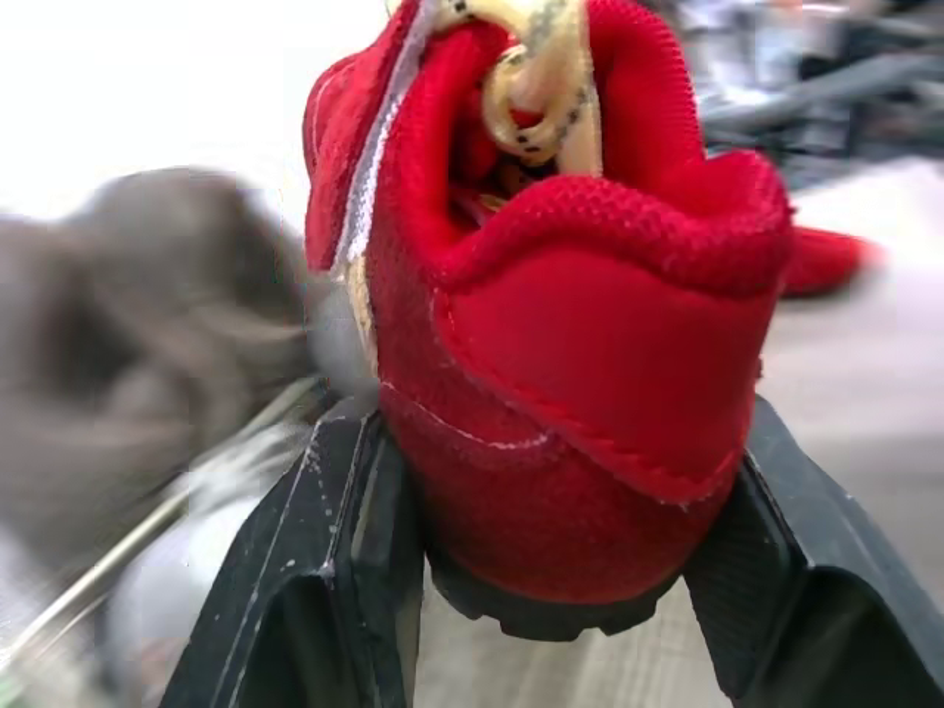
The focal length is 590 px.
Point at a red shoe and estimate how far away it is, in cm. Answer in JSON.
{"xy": [568, 342], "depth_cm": 5.2}
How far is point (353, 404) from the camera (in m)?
0.073
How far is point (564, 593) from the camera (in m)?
0.066
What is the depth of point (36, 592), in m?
0.173
